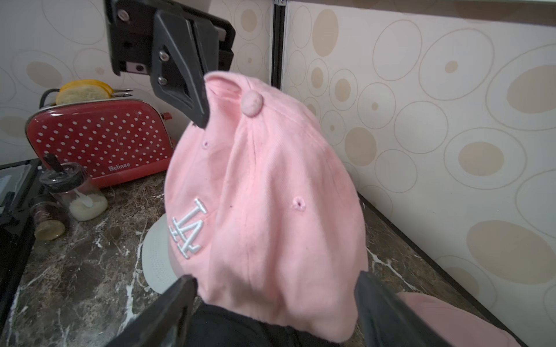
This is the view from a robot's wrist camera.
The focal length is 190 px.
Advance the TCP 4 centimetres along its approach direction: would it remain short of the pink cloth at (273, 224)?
No
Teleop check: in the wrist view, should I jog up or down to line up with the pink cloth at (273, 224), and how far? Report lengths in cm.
1.8 centimetres up
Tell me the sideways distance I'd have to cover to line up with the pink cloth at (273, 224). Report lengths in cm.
0.3 centimetres left
